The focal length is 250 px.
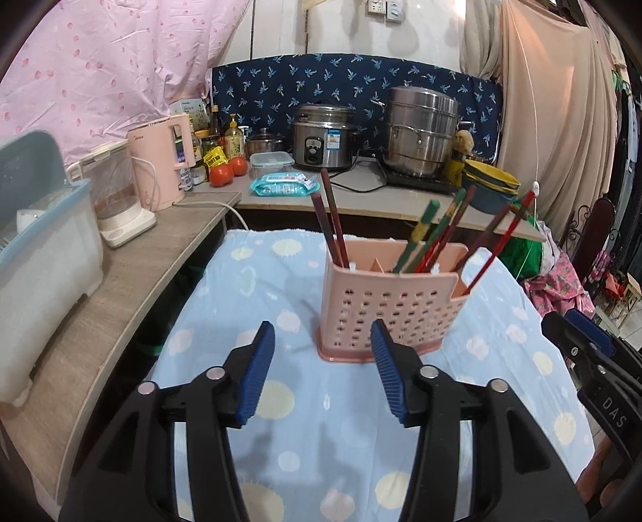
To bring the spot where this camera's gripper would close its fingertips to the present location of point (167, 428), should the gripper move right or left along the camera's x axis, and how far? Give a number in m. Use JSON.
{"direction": "left", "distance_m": 0.051}

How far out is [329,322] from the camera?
269mm

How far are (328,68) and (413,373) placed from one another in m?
1.200

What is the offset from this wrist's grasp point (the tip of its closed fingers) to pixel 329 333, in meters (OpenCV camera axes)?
(0.010, 0.051, 0.148)

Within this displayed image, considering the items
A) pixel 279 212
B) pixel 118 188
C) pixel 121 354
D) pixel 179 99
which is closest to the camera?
pixel 121 354

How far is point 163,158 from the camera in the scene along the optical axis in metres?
0.506

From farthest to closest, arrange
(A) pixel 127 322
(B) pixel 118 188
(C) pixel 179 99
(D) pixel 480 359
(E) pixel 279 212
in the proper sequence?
(C) pixel 179 99
(E) pixel 279 212
(B) pixel 118 188
(D) pixel 480 359
(A) pixel 127 322

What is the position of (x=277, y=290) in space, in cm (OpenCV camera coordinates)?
(-7.3, 4.9, 40.1)

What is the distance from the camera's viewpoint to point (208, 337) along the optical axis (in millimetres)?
312

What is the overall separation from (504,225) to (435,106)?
0.459m

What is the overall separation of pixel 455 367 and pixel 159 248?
1.824 ft

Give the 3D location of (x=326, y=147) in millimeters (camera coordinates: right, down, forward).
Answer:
(17, -408, 832)

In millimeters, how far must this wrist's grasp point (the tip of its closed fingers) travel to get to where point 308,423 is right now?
180

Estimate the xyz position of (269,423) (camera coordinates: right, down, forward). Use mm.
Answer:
(-59, 182, 227)

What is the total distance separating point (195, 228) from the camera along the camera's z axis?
480 mm

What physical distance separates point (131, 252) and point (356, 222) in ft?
1.896

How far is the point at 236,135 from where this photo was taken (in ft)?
3.023

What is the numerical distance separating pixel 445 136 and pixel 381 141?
44.0 centimetres

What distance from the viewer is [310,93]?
0.950 meters

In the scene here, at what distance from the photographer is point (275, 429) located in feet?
0.732

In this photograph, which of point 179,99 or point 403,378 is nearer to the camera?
point 403,378

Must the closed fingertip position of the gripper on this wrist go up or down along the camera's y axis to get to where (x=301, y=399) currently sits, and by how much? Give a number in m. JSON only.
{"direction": "down", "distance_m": 0.128}

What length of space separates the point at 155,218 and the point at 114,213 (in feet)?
0.351

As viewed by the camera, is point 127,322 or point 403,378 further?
point 127,322

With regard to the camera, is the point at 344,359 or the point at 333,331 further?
the point at 344,359

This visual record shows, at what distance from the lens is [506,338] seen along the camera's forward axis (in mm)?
326

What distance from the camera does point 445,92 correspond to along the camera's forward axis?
86.3 cm
